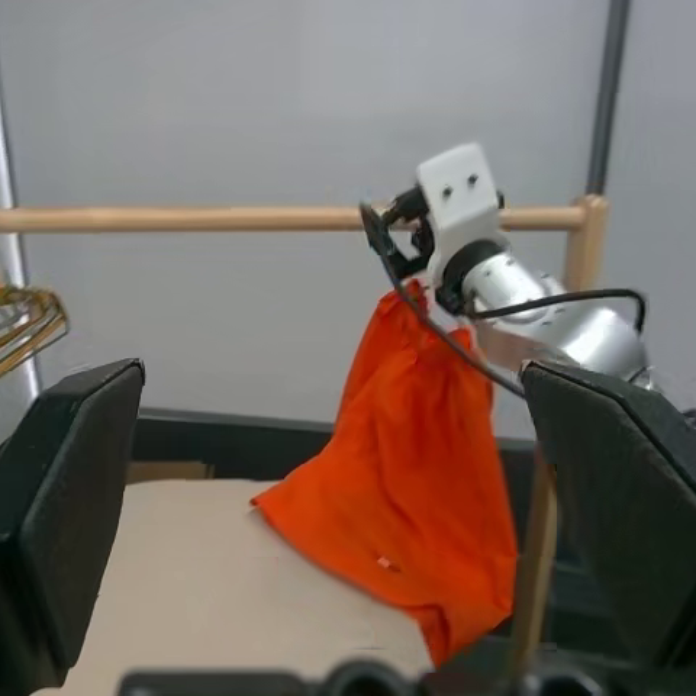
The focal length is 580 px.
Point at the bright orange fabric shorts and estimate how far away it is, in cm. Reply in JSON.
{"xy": [406, 473], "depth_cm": 58.4}
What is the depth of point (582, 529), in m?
0.087
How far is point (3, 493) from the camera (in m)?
0.065
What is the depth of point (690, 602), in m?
0.065
